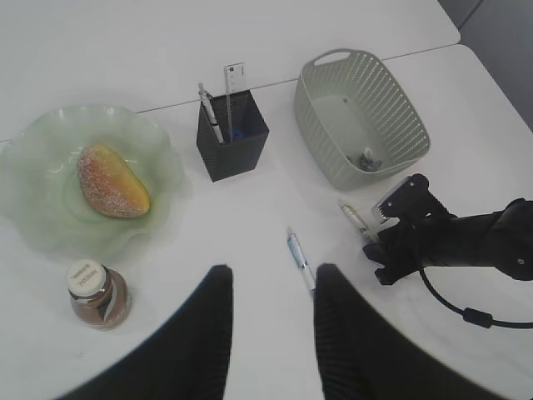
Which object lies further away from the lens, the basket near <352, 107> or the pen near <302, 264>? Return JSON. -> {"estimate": "basket"}
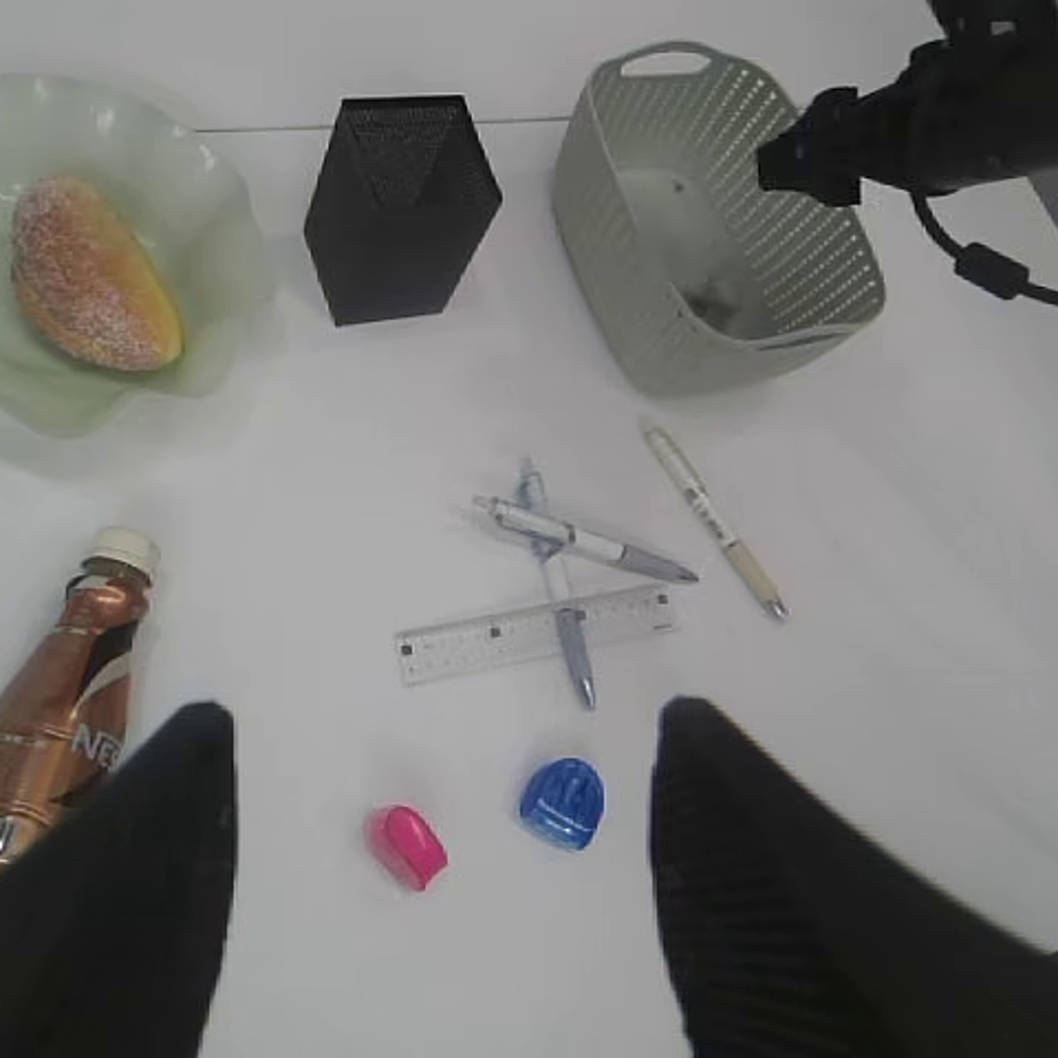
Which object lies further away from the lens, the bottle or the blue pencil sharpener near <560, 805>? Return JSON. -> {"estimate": "blue pencil sharpener"}
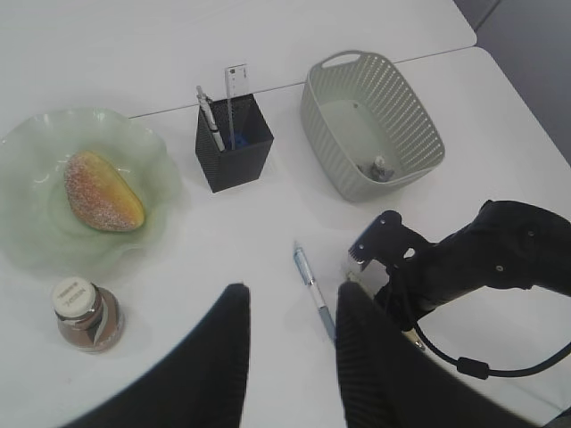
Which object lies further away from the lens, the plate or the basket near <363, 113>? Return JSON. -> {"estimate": "basket"}
